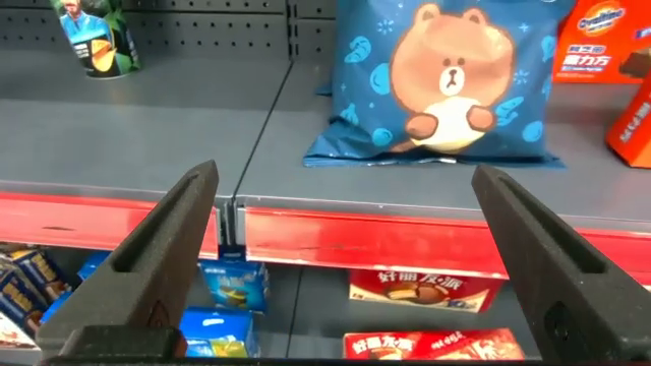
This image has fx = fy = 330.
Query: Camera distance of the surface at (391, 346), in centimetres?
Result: 46.5 cm
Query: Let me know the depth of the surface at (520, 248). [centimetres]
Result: 9.5 cm
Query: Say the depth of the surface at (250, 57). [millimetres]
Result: 467 mm
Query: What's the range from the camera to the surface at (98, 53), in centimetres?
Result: 38.8 cm
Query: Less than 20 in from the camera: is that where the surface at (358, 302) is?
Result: nope
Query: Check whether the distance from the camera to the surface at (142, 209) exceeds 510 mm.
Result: nope
